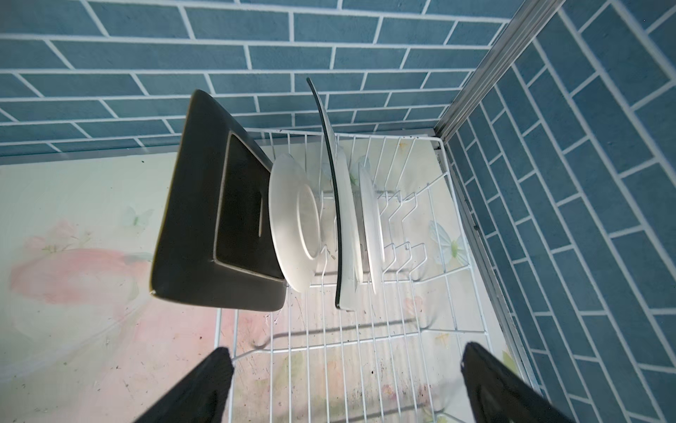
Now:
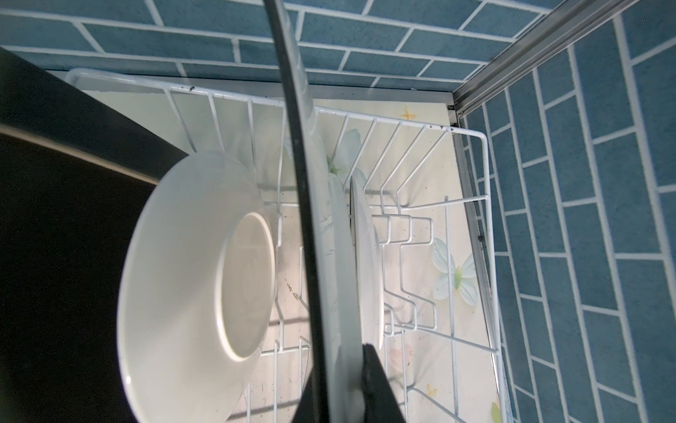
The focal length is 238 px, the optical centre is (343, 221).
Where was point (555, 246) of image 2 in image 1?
[522, 213]
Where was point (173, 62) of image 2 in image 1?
[260, 130]
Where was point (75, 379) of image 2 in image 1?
[248, 229]
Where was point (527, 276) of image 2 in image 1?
[513, 244]
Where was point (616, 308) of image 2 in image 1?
[569, 242]
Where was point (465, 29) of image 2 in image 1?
[424, 87]
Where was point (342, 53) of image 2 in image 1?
[352, 112]
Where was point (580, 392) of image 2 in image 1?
[572, 326]
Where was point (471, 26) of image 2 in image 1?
[427, 85]
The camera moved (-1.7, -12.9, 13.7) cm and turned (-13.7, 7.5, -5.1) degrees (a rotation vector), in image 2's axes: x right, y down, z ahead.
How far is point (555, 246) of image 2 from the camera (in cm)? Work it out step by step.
Same point in image 1: (522, 213)
Lens distortion: small
With the camera's turn undone = (522, 213) rotated by (13.7, -7.5, 5.1) degrees = (484, 172)
Shift in y = 172 - 246 = -74 px
Pixels from centre = 172 - 221 = -49 px
Depth = (focal length * move down - pixels from centre * move ahead) / shift = (238 * (-12.9) - (-49) * 13.7) / (-74) = (-3070.2 - (-671.3)) / (-74) = -2398.9 / (-74) = 32.4 cm
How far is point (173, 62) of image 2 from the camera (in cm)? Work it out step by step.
Same point in image 1: (260, 130)
Lens distortion: small, but non-square pixels can throw off triangulation
Depth by eye ~ 26.0 cm
